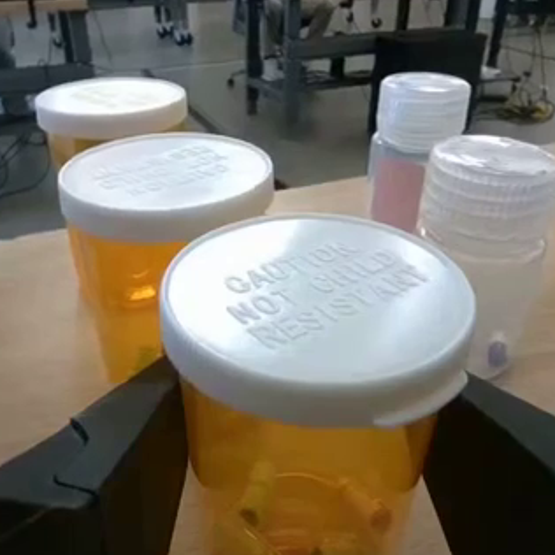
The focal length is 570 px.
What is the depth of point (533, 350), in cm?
17.3
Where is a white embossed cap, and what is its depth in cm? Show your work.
Position in the image: (318, 306)
Edges: (162, 320), (473, 320)
Span in the image = 473 - 162 = 311 px
Actual span ≈ 4.3 cm
Depth = focal length × actual span / span in the image = 570 × 4.3 / 311 = 7.9 cm
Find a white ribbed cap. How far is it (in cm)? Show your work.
Position in the image: (424, 99)
Edges: (377, 106), (466, 119)
Span in the image = √((466 - 377)² + (119 - 106)²) = 90 px
Actual span ≈ 3.2 cm
Depth = focal length × actual span / span in the image = 570 × 3.2 / 90 = 20.3 cm
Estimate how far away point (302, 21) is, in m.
3.501
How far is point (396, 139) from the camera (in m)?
0.205
